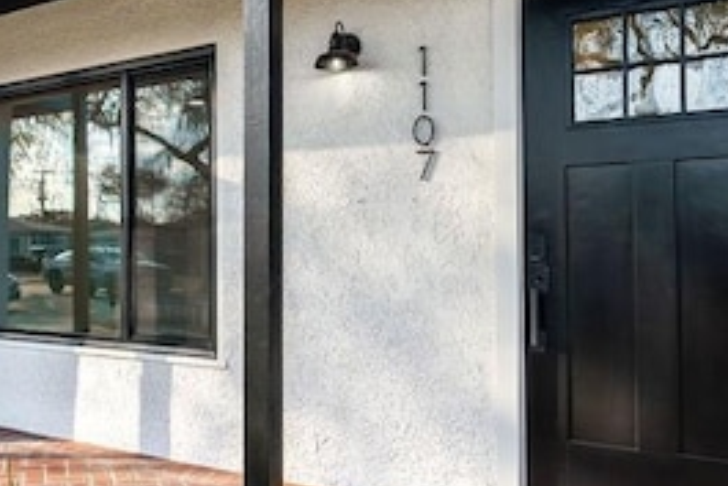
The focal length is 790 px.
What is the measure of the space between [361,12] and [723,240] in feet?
6.64

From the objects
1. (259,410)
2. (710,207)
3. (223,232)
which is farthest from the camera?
(223,232)

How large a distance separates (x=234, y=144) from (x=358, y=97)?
2.62 feet

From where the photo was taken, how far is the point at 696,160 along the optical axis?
12.5 ft

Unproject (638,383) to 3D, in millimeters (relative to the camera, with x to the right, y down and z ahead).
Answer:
(1163, 639, 3865)

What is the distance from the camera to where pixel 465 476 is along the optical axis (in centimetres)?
403

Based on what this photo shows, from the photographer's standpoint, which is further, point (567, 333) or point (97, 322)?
point (97, 322)

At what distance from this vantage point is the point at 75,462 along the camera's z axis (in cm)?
448

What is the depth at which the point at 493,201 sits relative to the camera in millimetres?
4041

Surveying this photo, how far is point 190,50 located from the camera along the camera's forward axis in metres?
4.82

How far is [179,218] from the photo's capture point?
4.92 m

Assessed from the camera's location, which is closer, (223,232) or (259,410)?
(259,410)

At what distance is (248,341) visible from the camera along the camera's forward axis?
113 inches

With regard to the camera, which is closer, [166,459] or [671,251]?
[671,251]

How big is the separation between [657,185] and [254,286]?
1948mm

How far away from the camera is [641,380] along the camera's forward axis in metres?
3.86

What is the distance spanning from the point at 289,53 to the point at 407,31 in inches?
26.3

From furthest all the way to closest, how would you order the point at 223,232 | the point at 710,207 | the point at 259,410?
the point at 223,232
the point at 710,207
the point at 259,410

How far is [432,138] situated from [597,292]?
3.47ft

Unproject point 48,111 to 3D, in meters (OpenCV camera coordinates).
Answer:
(-2.29, -0.97, 5.44)

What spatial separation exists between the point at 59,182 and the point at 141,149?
82cm

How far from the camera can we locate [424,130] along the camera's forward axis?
4.19m

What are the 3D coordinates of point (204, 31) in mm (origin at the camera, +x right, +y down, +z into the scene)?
(-983, -1276, 4778)
